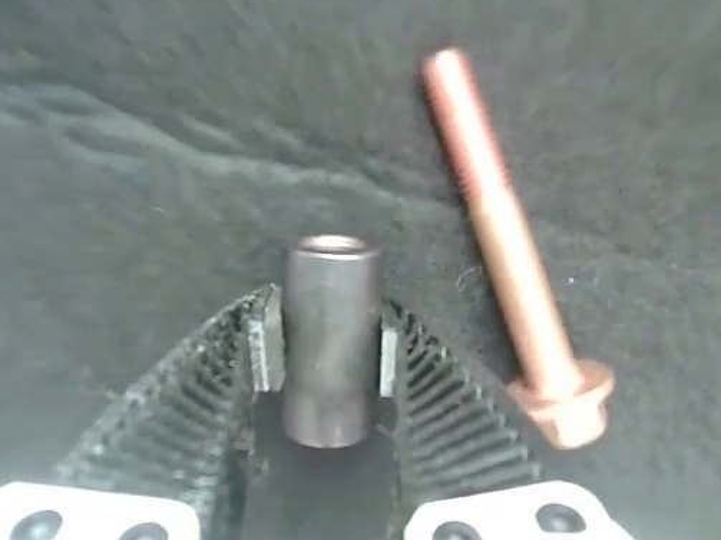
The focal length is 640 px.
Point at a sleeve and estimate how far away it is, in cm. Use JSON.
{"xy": [331, 341], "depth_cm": 11.7}
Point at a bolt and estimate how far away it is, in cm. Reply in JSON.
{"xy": [505, 251], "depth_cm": 12.4}
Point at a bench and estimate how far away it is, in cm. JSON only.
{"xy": [102, 49], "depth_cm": 13.5}
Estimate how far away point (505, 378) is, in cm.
13.7
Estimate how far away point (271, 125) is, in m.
0.132
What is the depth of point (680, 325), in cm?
12.8
